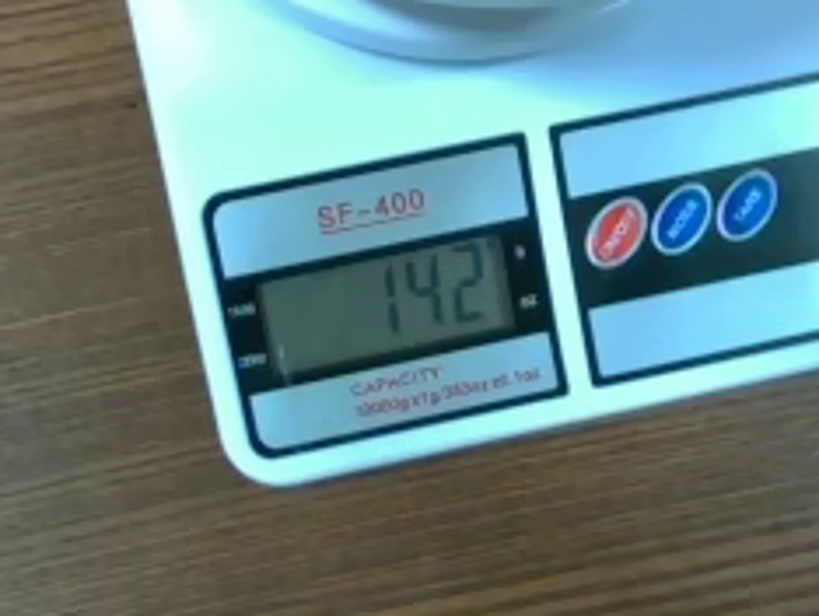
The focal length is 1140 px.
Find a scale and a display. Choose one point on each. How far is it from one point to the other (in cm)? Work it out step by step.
Scale: at (547, 239), depth ≈ 23.7 cm
Display: at (414, 299), depth ≈ 23.6 cm
Offset in the image plane ≈ 3.0 cm
Depth offset = 23.7 - 23.6 = 0.1 cm
Total distance = √(offset in the image plane² + depth offset²) = √(3.0² + 0.1²) = 3.0 cm
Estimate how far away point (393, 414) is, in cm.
23.8
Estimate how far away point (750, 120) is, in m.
0.237
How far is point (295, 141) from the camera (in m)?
0.231
